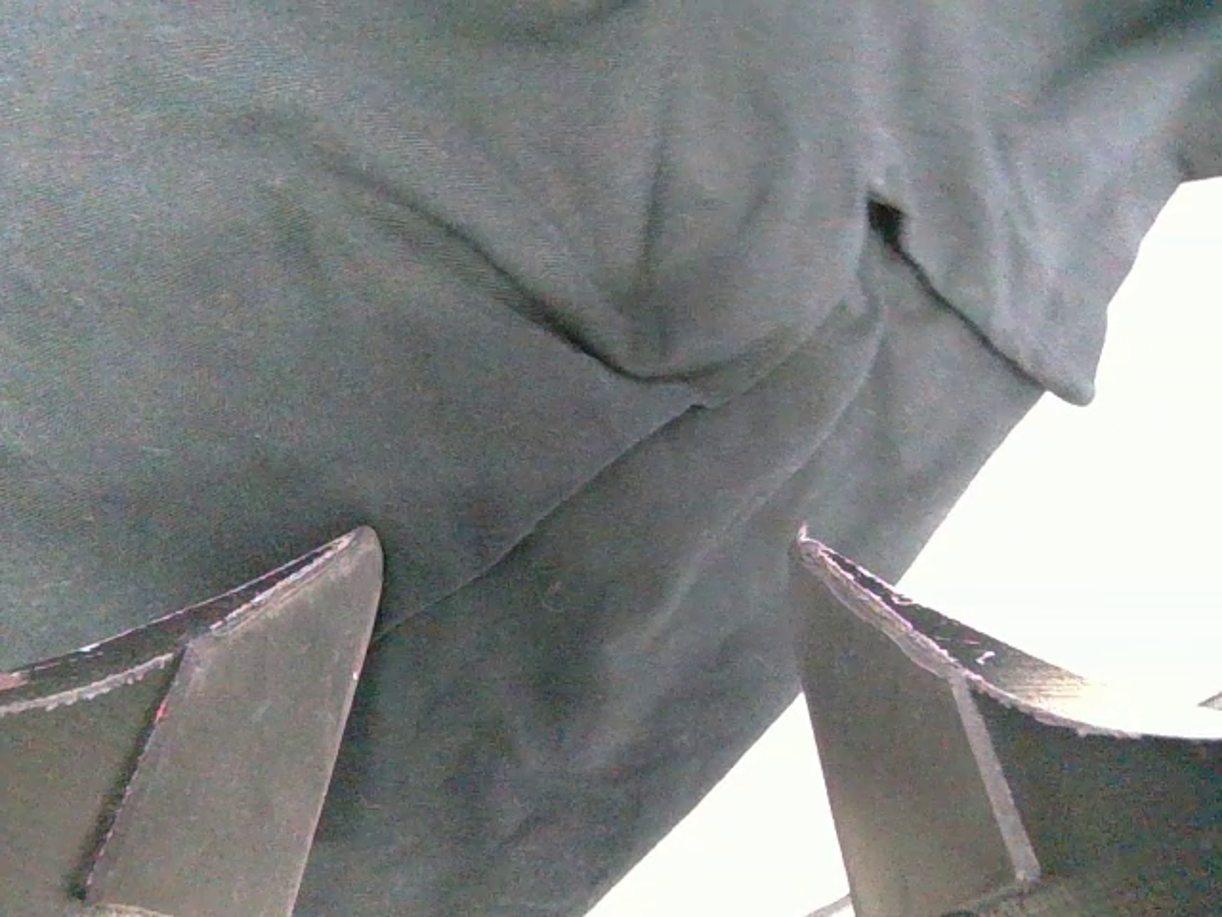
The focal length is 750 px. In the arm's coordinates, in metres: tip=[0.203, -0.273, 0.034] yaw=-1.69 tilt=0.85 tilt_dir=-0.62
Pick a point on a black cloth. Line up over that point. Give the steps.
Black cloth: at (583, 297)
Going straight down, the gripper lands at: (540, 530)
Error right in the image ≈ 0.007 m
Error up in the image ≈ 0.050 m
Image right, in the arm's axes = (cos(yaw), sin(yaw)) = (cos(-1.69), sin(-1.69)) = (-0.119, -0.993)
Image up, in the arm's axes = (-sin(yaw), cos(yaw)) = (0.993, -0.119)
Move = error right × image right + error up × image up = 0.007 × (-0.119, -0.993) + 0.050 × (0.993, -0.119) = (0.049, -0.013) m
Goal = tip + move = (0.203, -0.273) + (0.049, -0.013) = (0.252, -0.286) m
Length of the move = √(0.049² + (-0.013)²) = 0.051 m
Lined up already (within 0.02 m)? 0.051 ≥ 0.02, so no
